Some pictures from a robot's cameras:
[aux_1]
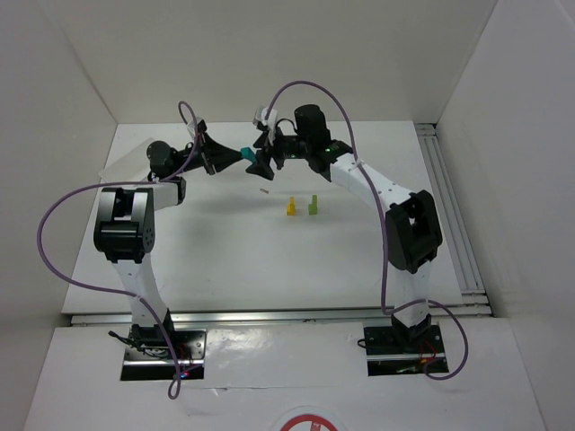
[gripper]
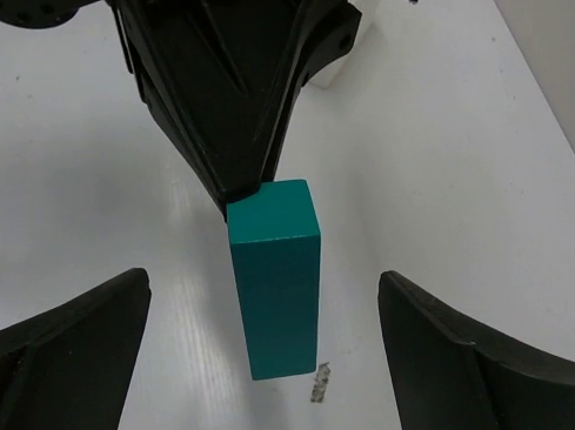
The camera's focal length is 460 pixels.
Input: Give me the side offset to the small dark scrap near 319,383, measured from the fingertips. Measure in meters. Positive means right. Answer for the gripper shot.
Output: 0.036
